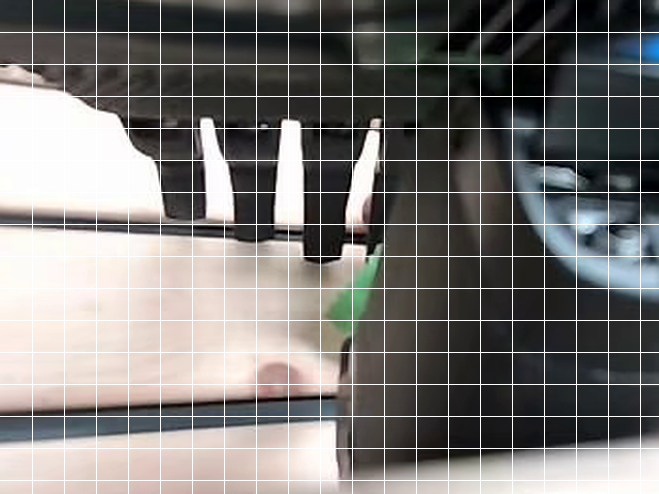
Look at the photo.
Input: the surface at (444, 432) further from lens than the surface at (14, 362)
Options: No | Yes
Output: No
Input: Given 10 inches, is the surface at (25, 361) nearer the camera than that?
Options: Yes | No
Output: Yes
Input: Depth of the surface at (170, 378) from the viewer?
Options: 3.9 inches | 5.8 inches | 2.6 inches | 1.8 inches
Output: 5.8 inches
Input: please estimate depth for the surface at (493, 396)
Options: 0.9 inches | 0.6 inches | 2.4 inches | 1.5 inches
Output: 2.4 inches
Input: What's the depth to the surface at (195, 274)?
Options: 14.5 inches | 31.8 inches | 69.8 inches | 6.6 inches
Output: 6.6 inches
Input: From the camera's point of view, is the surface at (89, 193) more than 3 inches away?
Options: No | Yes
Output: Yes
